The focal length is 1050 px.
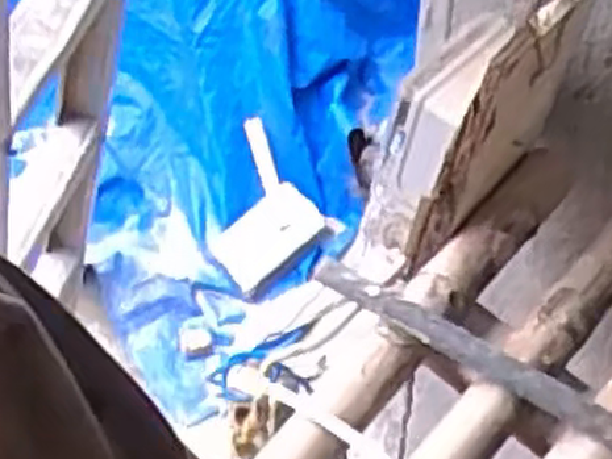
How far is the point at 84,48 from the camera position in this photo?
154.6 centimetres

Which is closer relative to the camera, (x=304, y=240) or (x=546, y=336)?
(x=546, y=336)

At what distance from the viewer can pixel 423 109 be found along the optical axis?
768 mm

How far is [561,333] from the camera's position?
29.90 inches

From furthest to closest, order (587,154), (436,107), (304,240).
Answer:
(304,240) > (587,154) > (436,107)

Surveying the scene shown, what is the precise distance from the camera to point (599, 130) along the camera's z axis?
892mm

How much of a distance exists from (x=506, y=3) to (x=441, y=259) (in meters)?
0.218

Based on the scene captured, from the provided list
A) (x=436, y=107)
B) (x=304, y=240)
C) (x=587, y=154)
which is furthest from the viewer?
(x=304, y=240)

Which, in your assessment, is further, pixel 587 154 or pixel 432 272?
pixel 587 154

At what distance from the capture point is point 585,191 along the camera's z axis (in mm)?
973

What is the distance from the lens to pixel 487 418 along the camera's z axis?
72.8cm

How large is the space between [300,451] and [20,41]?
2.218ft

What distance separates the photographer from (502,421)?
0.730 metres

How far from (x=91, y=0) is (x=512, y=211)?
684 mm

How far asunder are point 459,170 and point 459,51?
8.9 cm

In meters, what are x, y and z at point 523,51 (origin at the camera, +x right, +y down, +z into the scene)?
(0.139, -0.114, 0.681)

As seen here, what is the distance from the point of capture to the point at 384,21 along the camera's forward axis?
2.927 metres

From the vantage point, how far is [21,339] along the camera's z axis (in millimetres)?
238

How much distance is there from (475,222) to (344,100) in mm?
2172

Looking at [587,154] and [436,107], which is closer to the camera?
[436,107]

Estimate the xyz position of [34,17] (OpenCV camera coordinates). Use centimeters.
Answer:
(-31.0, -24.2, 121.0)

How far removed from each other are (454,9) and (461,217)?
20.9 centimetres

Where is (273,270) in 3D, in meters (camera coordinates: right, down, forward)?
(-0.093, 0.116, 2.982)
